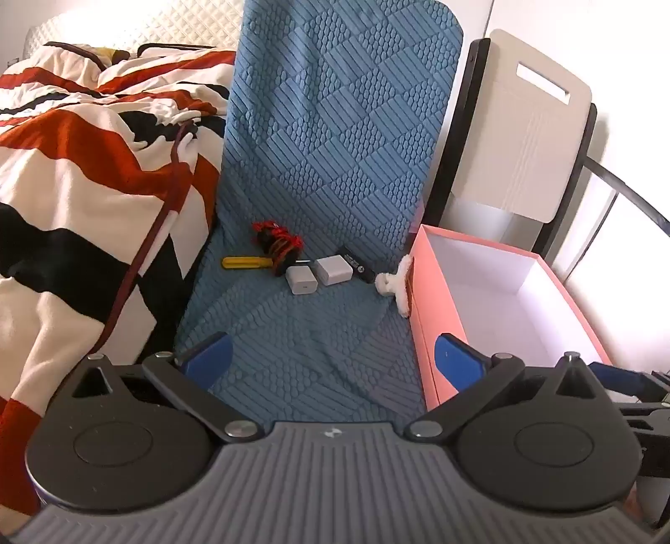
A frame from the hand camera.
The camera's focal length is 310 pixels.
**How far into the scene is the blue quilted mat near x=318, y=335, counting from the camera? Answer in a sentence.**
From the lens, the blue quilted mat near x=318, y=335 is about 474 millimetres away.

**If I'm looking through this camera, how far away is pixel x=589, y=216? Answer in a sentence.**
The depth at pixel x=589, y=216 is 563 millimetres.

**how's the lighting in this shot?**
it's bright overall, with the white wall and the top of the bed looking a bit washed out.

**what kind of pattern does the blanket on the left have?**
it has wavy stripes in white, black and rusty red.

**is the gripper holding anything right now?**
no, its jaws are open with nothing held between them.

